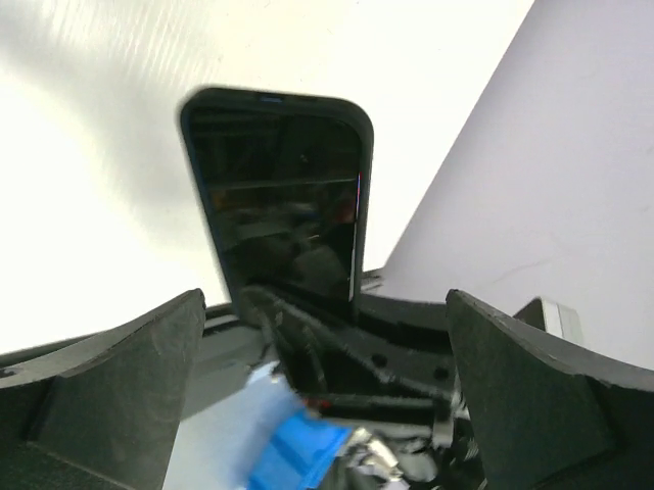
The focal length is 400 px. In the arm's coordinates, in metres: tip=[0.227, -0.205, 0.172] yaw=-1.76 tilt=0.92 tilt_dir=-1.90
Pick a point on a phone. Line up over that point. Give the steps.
Phone: pixel (280, 160)
Spot straight below the gripper: (82, 126)
Error right in the image: about 0.030 m
Error up in the image: about 0.018 m (measured in the arm's xy plane; from this camera angle, the point appears below the landing spot)
Image right, in the arm's axes = (cos(yaw), sin(yaw)) = (cos(-1.76), sin(-1.76)) = (-0.188, -0.982)
Image up, in the arm's axes = (-sin(yaw), cos(yaw)) = (0.982, -0.188)
Move = error right * image right + error up * image up = 0.030 * (-0.188, -0.982) + 0.018 * (0.982, -0.188) = (0.012, -0.033) m
Goal = tip + move = (0.227, -0.205) + (0.012, -0.033) = (0.239, -0.238) m
Distance to move = sqrt(0.012^2 + (-0.033)^2) = 0.035 m
Already lined up (within 0.02 m)? 0.035 >= 0.02, so no
